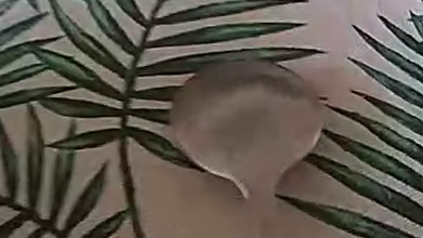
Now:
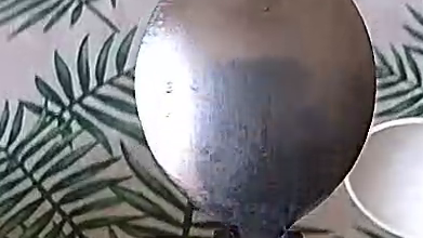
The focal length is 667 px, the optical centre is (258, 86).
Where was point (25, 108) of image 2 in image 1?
out of view
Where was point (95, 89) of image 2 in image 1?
out of view
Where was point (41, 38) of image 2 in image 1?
out of view
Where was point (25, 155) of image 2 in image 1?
out of view
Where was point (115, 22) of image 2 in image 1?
out of view
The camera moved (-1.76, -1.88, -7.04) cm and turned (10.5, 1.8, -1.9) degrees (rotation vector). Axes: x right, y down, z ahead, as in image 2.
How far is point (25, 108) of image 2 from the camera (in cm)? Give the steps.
In image 1: out of view, so can't triangulate
Depth by eye ≈ 30.8 cm
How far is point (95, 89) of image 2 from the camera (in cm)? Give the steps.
In image 1: out of view, so can't triangulate
Depth by eye ≈ 32.3 cm
